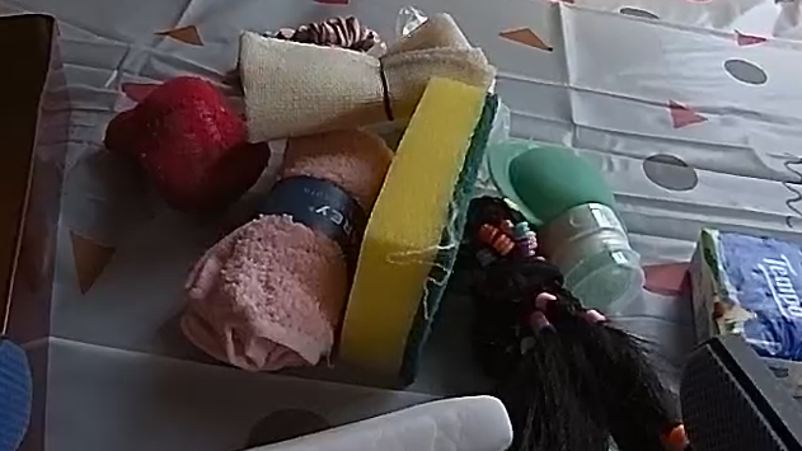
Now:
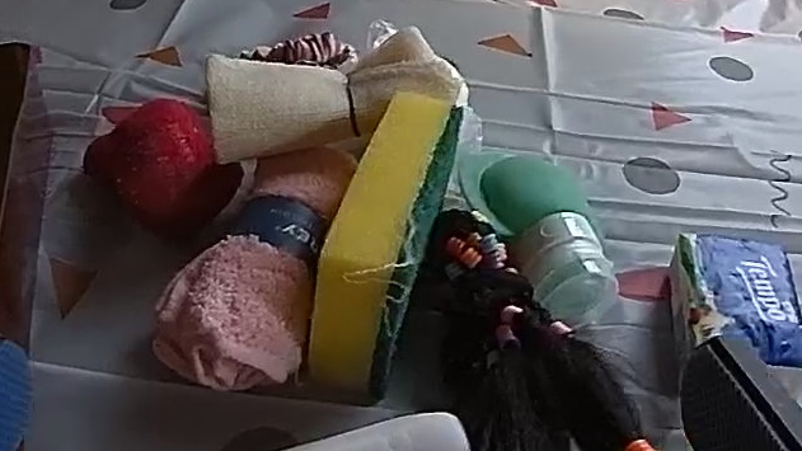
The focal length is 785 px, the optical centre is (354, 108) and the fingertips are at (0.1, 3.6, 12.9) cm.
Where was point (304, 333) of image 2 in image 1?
[338, 314]
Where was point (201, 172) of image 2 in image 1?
[228, 150]
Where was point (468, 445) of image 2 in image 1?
[512, 428]
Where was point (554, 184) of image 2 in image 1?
[581, 176]
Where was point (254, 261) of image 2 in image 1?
[288, 240]
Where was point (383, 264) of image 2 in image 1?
[426, 246]
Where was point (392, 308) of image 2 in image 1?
[432, 290]
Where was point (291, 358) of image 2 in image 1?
[324, 339]
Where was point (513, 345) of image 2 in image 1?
[549, 331]
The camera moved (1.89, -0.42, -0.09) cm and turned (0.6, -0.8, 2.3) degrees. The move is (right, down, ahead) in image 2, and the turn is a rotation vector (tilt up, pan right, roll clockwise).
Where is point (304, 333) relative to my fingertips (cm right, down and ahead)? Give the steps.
In image 1: (338, 314)
Lens distortion: small
With the camera's turn undone = (338, 314) rotated by (-0.6, 0.8, -2.3) degrees = (357, 323)
Shift in x = 357 − 304 = 53 px
Pixels from centre = 357 − 354 = 3 px
Depth = (focal length × move right − pixels from centre × move ahead) / shift = (785 × 1.89 − 3 × (-0.09)) / 53 = (1483.65 − (-0.27)) / 53 = 1483.92 / 53 = 28.0 cm
Right of the camera ≈ -1.8 cm
Down from the camera ≈ 8.2 cm
From the fingertips = (right, down, depth) − fingertips = (-1.8, 8.2, 28.0) − (0.1, 3.6, 12.9) = (-1.9, 4.6, 15.1) cm
If I closed now, would that point be between the fingertips? no
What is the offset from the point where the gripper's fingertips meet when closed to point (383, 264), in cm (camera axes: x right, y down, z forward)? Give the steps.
In image 1: (426, 246)
Lens distortion: small
With the camera's turn undone = (426, 246) rotated by (-0.6, 0.8, -2.3) degrees = (443, 251)
Shift in x = 443 − 383 = 60 px
Pixels from centre = 443 − 354 = 89 px
Depth = (focal length × move right − pixels from centre × move ahead) / shift = (785 × 1.89 − 89 × (-0.09)) / 60 = (1483.65 − (-8.01)) / 60 = 1491.66 / 60 = 24.9 cm
Right of the camera = (x − centre x) × depth / focal length = (383 − 354) × 24.9 / 785 = 0.9 cm
Down from the camera = (y − centre y) × depth / focal length = (264 − 108) × 24.9 / 785 = 4.9 cm
From the fingertips = (right, down, depth) − fingertips = (0.9, 4.9, 24.9) − (0.1, 3.6, 12.9) = (0.8, 1.3, 12.0) cm
If I closed now, would that point be between the fingertips? no
